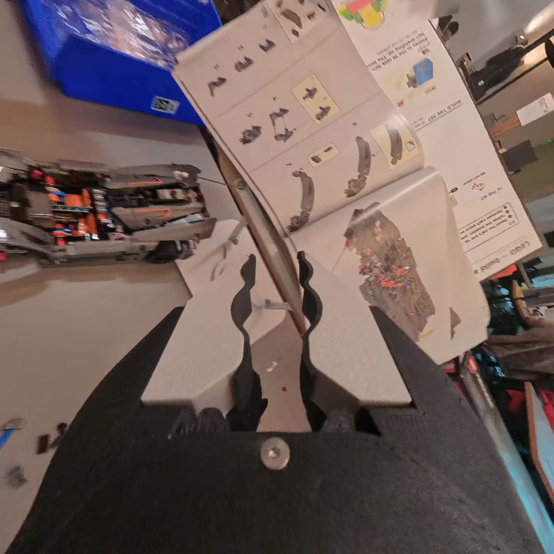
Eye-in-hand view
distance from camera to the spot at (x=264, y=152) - 285 millimetres
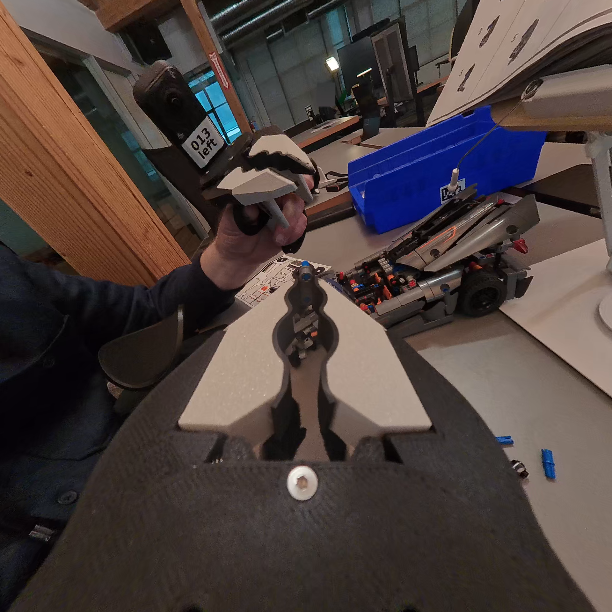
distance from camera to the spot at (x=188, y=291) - 411 millimetres
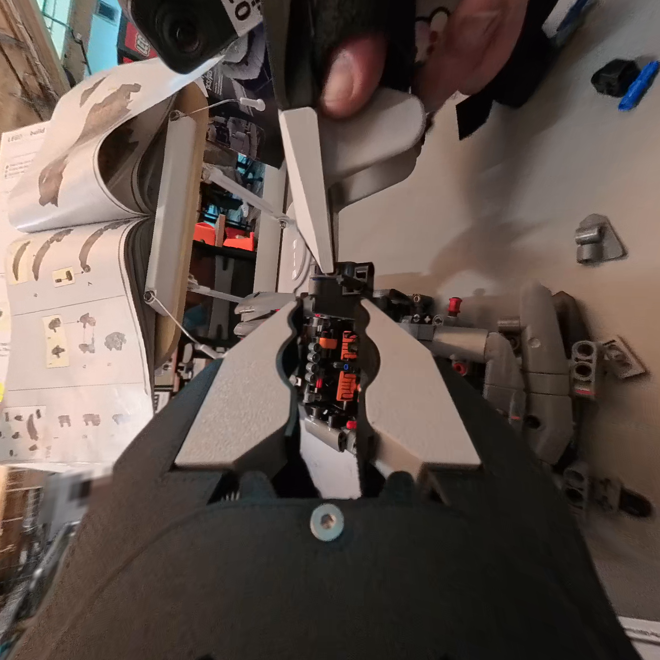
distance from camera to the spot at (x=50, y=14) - 4221 millimetres
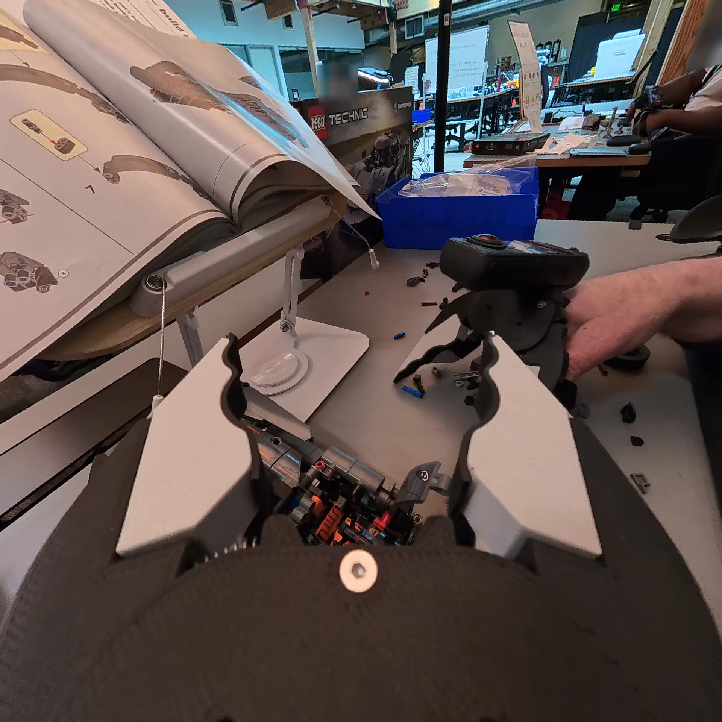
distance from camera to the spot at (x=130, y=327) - 191 millimetres
